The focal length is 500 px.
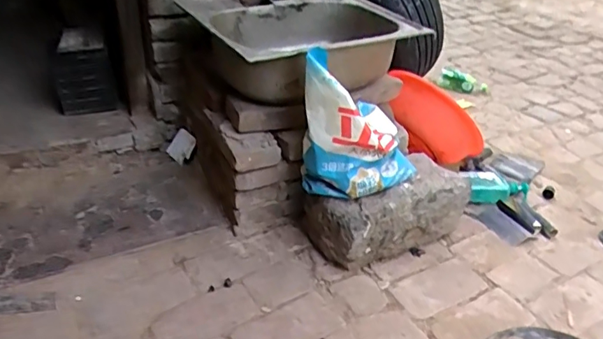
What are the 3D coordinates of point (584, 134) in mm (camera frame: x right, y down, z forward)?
(1031, -126, 1819)

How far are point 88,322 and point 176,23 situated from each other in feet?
2.350

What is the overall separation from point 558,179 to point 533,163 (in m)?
0.094

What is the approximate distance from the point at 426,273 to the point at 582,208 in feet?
2.007

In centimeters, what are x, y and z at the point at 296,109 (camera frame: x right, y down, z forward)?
(-1.1, -13.6, 113.2)

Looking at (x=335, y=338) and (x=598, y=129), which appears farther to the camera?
(x=598, y=129)

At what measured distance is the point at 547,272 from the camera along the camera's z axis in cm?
122.1

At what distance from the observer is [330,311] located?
42.61 inches

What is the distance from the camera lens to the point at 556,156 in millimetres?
1698

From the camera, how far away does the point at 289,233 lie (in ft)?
4.157

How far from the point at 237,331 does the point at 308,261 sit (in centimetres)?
25.5

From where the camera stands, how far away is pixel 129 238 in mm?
1219

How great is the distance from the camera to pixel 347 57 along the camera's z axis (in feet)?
3.593

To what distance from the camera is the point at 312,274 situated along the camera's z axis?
3.810ft

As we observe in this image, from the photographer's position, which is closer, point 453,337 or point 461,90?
point 453,337

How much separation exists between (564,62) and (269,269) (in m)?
1.874

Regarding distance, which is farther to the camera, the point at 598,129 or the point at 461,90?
the point at 461,90

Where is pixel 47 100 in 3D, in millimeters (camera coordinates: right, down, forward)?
(-874, -238, 1720)

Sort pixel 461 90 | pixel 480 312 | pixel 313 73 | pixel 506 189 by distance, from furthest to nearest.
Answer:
pixel 461 90 > pixel 506 189 > pixel 480 312 > pixel 313 73

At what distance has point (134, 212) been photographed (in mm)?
1268

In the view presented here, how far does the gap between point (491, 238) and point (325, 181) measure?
54.7cm

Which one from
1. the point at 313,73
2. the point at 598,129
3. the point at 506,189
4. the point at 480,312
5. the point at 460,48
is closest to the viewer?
the point at 313,73

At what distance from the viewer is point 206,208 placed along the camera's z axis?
130.0cm
